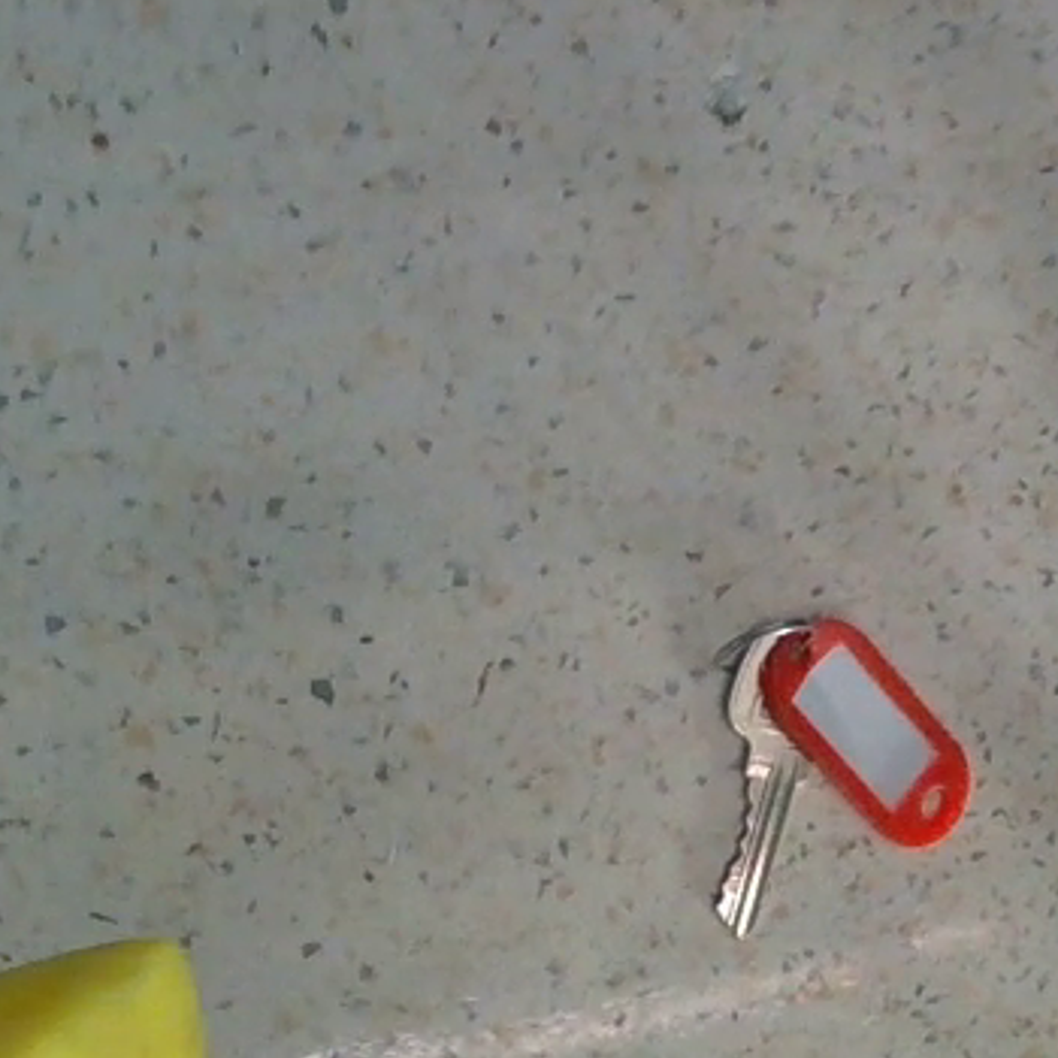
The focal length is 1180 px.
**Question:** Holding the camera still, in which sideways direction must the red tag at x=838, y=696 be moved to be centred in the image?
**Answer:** left

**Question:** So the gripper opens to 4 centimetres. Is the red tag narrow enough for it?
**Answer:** yes

